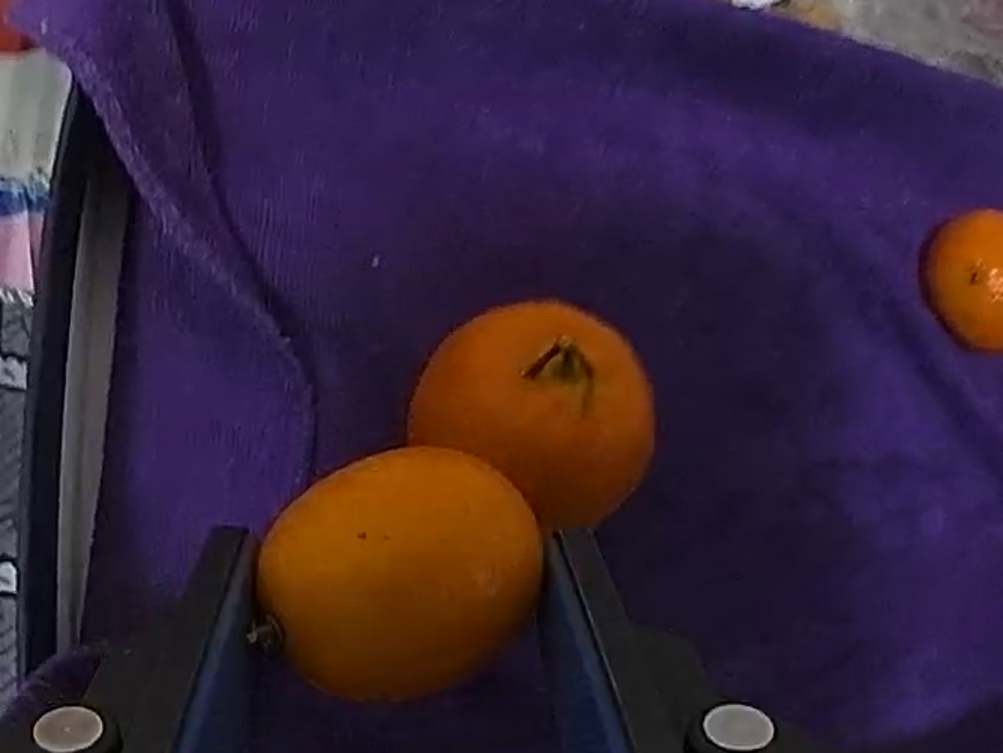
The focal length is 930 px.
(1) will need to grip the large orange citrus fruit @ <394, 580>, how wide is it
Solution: roughly 0.03 m
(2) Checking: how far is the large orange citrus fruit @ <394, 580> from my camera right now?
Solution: roughly 0.10 m
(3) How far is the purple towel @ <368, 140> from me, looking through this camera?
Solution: roughly 0.21 m
